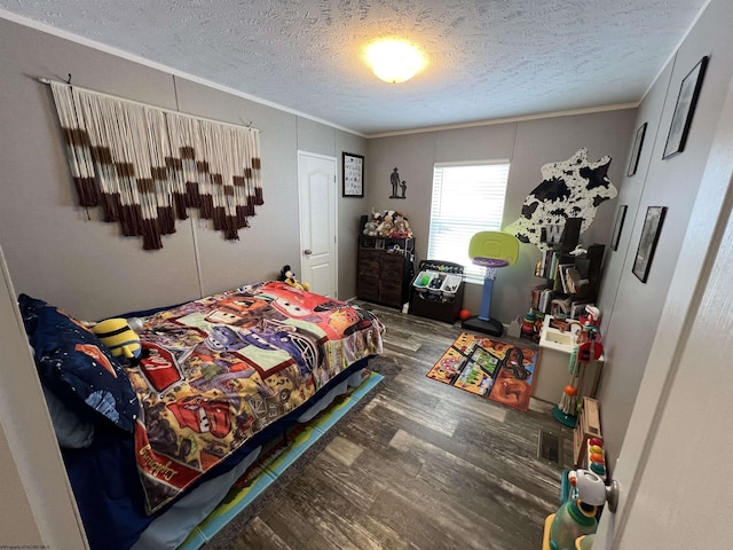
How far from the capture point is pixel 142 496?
1.19 m

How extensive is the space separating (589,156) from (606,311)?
1724mm

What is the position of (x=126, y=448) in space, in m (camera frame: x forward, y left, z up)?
(1.17, 0.98, -0.71)

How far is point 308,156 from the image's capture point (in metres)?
3.46

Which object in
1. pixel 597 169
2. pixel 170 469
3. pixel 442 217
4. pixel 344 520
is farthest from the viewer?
pixel 442 217

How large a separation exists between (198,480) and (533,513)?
5.66 ft

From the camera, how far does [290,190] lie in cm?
331

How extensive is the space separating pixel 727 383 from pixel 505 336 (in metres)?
3.42

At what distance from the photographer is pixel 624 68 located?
1979 mm

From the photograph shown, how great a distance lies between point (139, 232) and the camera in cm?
219

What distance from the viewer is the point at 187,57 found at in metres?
2.01

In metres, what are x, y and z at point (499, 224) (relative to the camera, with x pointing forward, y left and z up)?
(3.54, -1.64, 0.63)

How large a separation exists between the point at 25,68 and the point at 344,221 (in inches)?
121

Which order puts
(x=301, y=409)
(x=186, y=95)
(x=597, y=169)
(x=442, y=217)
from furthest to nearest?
(x=442, y=217) > (x=597, y=169) > (x=186, y=95) > (x=301, y=409)

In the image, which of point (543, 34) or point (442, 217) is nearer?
point (543, 34)

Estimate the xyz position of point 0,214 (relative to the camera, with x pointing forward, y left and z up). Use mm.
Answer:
(1650, 2102, 345)

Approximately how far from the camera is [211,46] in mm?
1842

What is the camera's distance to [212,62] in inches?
81.7

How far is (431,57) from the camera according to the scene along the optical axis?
6.19ft

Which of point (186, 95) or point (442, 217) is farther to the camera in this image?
point (442, 217)

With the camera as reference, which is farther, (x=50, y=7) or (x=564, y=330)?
(x=564, y=330)

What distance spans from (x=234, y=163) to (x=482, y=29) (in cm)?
222

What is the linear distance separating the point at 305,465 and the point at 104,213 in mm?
2184
